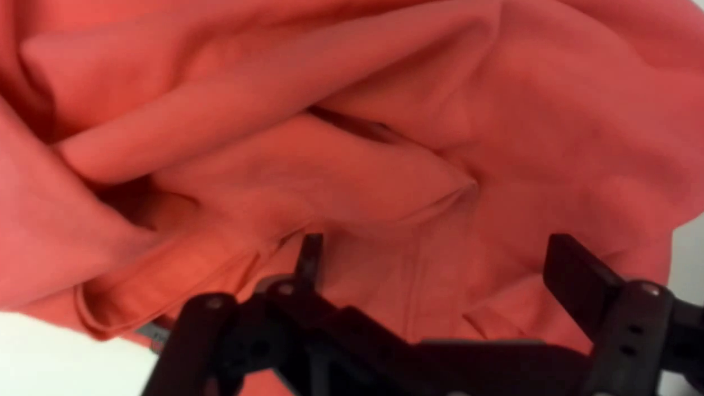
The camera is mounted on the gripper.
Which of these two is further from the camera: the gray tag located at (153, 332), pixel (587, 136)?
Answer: The gray tag located at (153, 332), I'd say.
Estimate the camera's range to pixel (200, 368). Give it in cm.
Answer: 8.6cm.
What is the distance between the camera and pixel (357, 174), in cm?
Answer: Roughly 14.6cm.
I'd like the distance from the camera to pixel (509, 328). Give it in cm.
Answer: It's 18.5cm away.
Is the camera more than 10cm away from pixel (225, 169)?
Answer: Yep
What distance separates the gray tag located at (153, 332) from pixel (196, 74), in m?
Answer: I get 0.115m.
